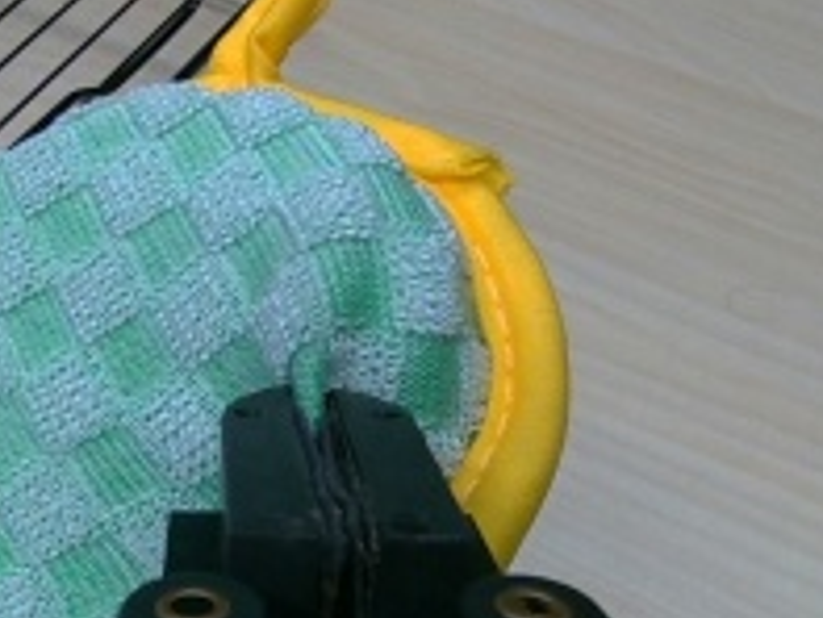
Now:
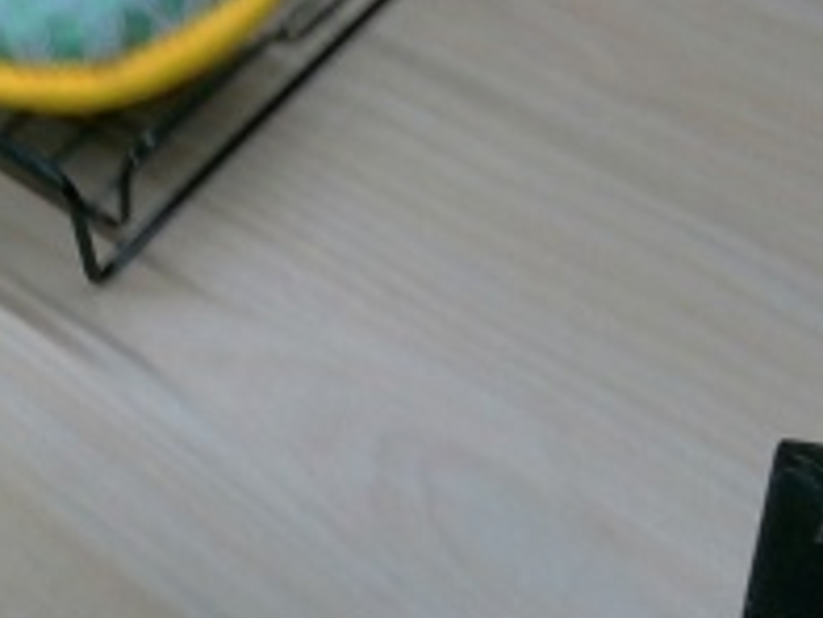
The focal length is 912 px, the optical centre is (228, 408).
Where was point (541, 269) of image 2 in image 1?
hidden
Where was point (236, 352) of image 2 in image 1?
hidden
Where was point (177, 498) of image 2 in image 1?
hidden
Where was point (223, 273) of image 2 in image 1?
hidden
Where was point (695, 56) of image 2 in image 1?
[487, 72]
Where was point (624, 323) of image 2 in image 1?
hidden
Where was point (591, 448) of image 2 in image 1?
hidden
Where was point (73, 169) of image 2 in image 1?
out of view
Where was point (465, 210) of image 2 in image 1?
hidden
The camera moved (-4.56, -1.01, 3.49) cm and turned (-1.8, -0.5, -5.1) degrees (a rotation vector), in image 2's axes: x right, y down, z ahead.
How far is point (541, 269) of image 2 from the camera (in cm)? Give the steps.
In image 1: hidden, so can't triangulate
Depth by eye: about 26.8 cm
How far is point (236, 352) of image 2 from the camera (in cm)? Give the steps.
In image 1: hidden, so can't triangulate
Depth by eye: about 25.6 cm
